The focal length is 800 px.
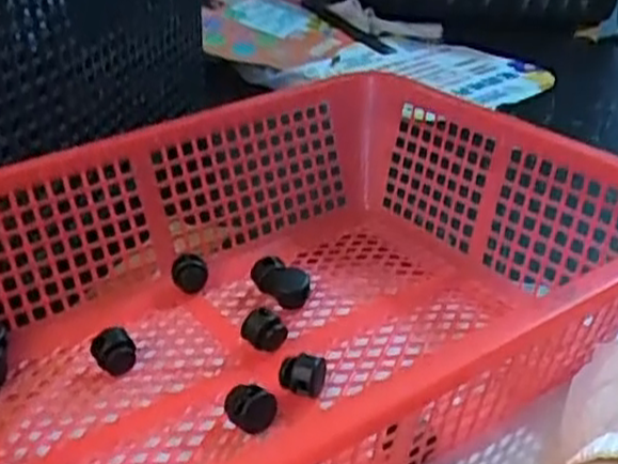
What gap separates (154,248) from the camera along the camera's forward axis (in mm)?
394

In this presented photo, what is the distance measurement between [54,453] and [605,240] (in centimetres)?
23.7

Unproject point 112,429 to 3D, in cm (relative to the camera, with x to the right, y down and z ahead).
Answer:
(-7.6, 7.7, 31.3)

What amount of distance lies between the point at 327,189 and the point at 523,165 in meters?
0.118

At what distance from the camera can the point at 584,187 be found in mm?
342

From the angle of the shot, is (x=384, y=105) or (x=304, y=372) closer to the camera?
(x=304, y=372)

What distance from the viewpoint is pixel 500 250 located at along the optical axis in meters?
0.384

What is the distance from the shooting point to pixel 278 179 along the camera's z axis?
42.5 cm

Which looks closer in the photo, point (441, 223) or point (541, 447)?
point (541, 447)

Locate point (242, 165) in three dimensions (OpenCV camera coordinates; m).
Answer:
(-0.034, -0.034, 0.410)

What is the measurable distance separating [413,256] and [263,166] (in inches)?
3.59

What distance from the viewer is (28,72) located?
370 mm

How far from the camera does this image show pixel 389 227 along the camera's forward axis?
432 millimetres

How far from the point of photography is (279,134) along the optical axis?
1.370 feet

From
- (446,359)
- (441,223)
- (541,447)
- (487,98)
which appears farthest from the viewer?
(487,98)

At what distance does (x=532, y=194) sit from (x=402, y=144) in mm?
90

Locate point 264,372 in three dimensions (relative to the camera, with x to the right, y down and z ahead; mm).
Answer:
(-19, 58, 334)

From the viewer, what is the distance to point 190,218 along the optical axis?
401 mm

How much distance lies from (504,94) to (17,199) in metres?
0.417

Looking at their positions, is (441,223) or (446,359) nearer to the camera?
(446,359)

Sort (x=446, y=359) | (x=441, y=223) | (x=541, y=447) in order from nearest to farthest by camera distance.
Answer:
1. (x=446, y=359)
2. (x=541, y=447)
3. (x=441, y=223)

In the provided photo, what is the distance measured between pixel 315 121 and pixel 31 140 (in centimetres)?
14.3

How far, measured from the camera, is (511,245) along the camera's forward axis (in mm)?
376
